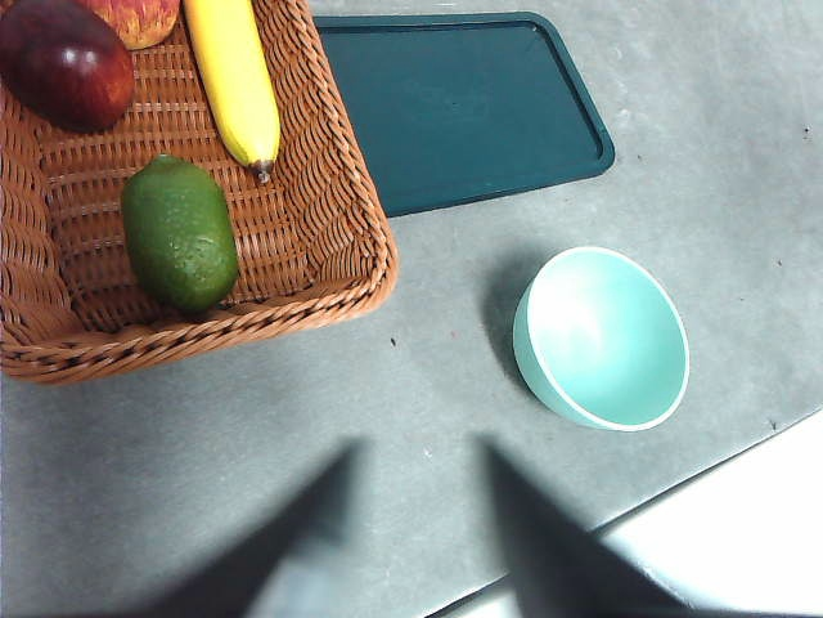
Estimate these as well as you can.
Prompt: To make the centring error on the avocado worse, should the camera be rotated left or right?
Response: right

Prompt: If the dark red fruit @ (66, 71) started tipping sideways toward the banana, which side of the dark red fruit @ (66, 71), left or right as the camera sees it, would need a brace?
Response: right

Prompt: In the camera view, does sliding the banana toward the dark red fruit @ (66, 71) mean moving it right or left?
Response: left

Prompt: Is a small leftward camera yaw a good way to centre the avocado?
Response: yes

